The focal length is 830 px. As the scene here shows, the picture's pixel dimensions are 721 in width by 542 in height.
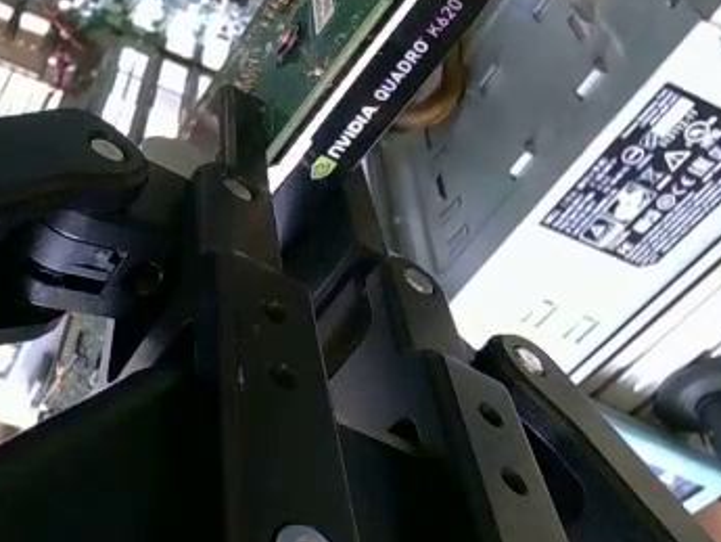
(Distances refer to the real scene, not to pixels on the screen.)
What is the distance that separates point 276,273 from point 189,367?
0.019m

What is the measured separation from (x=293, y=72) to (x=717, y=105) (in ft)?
0.587

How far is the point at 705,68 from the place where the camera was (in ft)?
0.863

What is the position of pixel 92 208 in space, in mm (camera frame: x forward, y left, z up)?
(100, 33, 8)

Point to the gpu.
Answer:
(389, 65)

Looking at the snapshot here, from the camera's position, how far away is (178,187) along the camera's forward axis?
0.118 m

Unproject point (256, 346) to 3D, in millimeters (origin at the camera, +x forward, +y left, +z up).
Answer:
(86, 11, -8)

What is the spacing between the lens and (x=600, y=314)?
0.335 meters

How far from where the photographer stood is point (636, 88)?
27.0 centimetres

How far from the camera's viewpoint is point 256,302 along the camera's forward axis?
0.093m

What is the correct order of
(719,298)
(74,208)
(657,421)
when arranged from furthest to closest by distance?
(657,421), (719,298), (74,208)

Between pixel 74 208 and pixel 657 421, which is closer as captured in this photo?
pixel 74 208

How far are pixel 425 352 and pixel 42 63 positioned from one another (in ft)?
1.055

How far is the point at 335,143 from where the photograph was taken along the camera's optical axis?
0.135 meters

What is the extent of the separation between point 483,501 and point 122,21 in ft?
1.172

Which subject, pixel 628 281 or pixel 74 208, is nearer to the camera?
pixel 74 208

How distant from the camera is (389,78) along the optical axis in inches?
5.09

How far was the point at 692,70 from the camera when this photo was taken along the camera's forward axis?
0.863 ft
